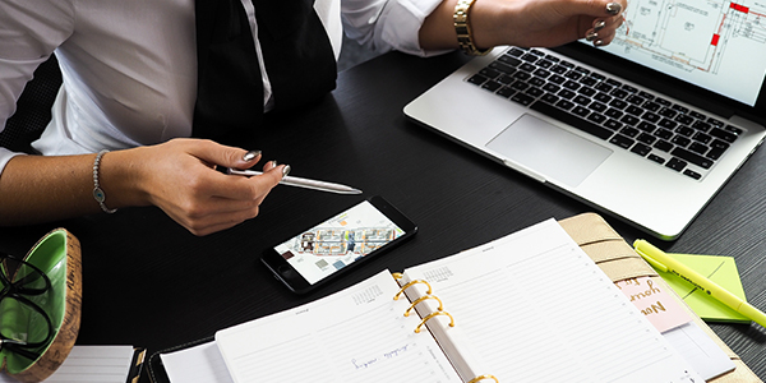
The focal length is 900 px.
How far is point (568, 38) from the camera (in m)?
0.95
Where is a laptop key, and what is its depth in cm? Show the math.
Pixel: (572, 120)
Edges: (533, 104), (610, 135)
Apparent span = sqrt((610 - 533)^2 + (135 - 104)^2) = 83 px
Real span ≈ 8.3 cm
Depth = focal length * real span / apparent span = 900 * 8.3 / 83 = 90.0 cm
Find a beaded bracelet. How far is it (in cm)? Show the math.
Pixel: (97, 185)
Edges: (98, 152), (105, 212)
Apparent span = sqrt((105 - 98)^2 + (212 - 152)^2) = 60 px
Real span ≈ 5.3 cm
Depth = focal length * real span / apparent span = 900 * 5.3 / 60 = 79.5 cm
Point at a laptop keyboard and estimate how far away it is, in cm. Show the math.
Pixel: (609, 109)
Edges: (489, 65), (721, 152)
Apparent span = sqrt((721 - 489)^2 + (152 - 65)^2) = 248 px
Real span ≈ 24.8 cm
Depth = focal length * real span / apparent span = 900 * 24.8 / 248 = 90.0 cm
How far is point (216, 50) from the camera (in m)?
0.87
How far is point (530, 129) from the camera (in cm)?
89.8
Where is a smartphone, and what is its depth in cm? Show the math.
Pixel: (338, 244)
Edges: (272, 272), (405, 216)
Apparent span = sqrt((405 - 272)^2 + (272 - 216)^2) = 144 px
Real span ≈ 12.6 cm
Depth = focal length * real span / apparent span = 900 * 12.6 / 144 = 78.8 cm
